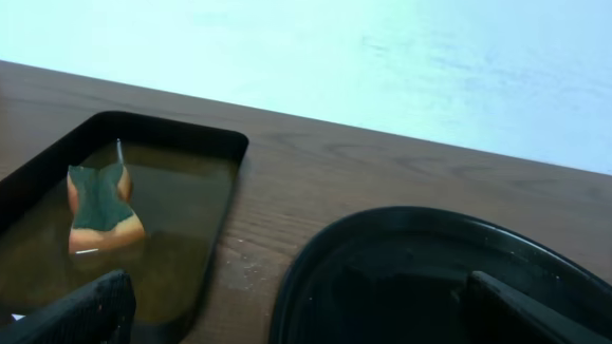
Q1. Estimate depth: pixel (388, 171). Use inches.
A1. Approximately 19.7in.

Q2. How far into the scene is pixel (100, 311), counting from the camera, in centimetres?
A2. Approximately 8.1cm.

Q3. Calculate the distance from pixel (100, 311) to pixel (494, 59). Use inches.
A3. Approximately 24.5in.

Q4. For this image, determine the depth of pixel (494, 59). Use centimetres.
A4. Approximately 55.0cm.

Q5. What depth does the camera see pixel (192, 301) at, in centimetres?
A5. Approximately 24.0cm.

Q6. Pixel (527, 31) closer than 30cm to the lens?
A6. No.

